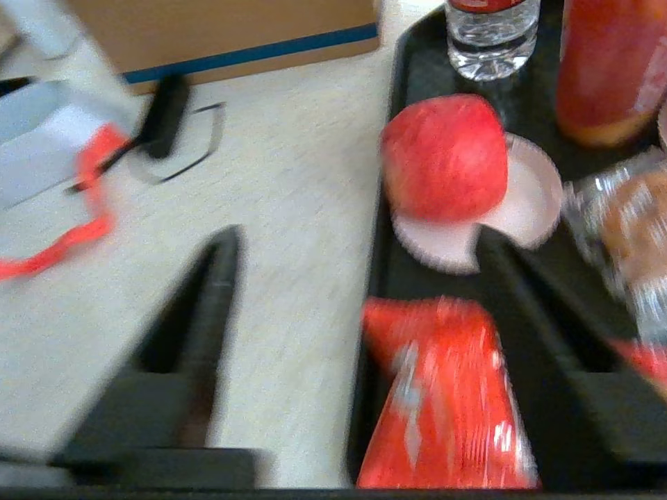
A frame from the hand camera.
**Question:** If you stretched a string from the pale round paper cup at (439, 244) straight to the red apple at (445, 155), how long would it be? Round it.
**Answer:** roughly 6 cm

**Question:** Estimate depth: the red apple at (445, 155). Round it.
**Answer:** roughly 24 cm

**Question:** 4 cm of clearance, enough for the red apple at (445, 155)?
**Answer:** nope

